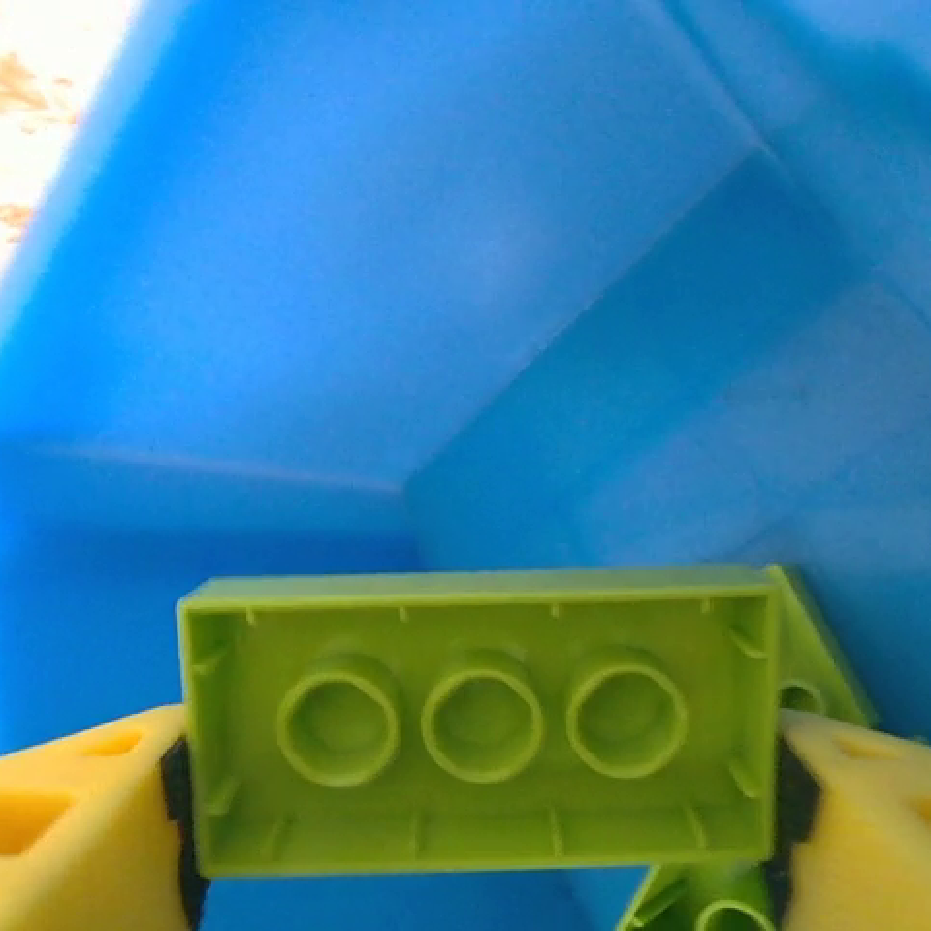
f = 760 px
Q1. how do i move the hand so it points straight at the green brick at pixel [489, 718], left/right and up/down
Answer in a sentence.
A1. To point right at the green brick at pixel [489, 718], I need to shift 0.0in to the left and 0.4in up.

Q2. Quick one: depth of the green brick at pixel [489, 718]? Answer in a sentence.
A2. Seen from the camera, the green brick at pixel [489, 718] lies at a depth of 3.3in.

